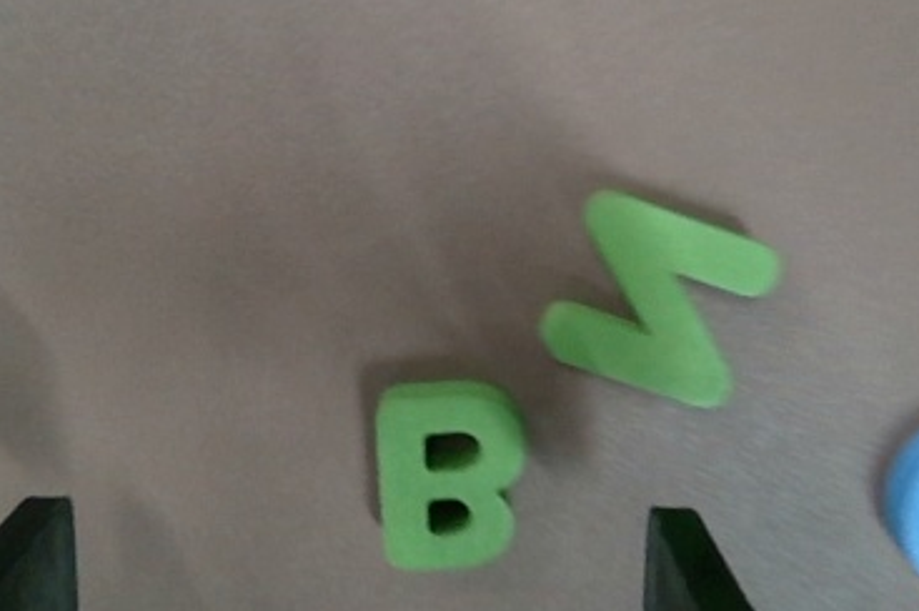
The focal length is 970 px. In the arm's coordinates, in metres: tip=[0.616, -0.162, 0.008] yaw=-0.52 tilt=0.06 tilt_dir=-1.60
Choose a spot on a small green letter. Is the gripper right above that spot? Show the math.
Small green letter: at (451, 439)
Where the gripper would land: (364, 528)
Error right in the picture: about 0.016 m
Error up in the picture: about 0.017 m
Picture right, in the arm's axes = (cos(yaw), sin(yaw)) = (cos(-0.52), sin(-0.52)) = (0.868, -0.497)
Picture up, in the arm's axes = (-sin(yaw), cos(yaw)) = (0.497, 0.868)
Move = error right * picture right + error up * picture up = 0.016 * (0.868, -0.497) + 0.017 * (0.497, 0.868) = (0.022, 0.007) m
Target = tip + move = (0.616, -0.162) + (0.022, 0.007) = (0.638, -0.155) m
Length of the move = sqrt(0.022^2 + 0.007^2) = 0.023 m
Lined up (within 0.02 m)? 0.023 >= 0.02, so no
